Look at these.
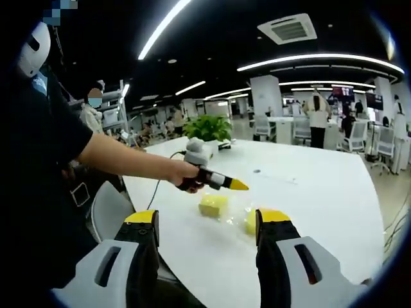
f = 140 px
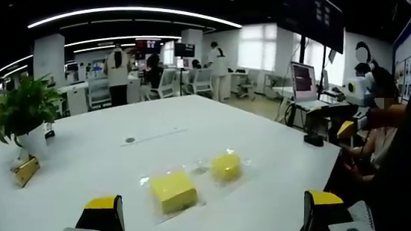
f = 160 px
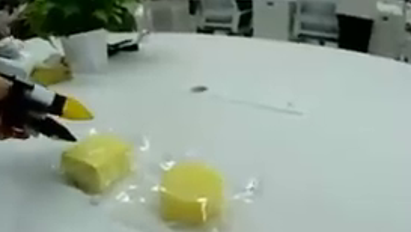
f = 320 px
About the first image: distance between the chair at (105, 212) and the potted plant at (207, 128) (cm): 79.5
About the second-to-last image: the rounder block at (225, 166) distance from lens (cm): 39.5
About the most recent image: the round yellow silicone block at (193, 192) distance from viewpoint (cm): 34.9
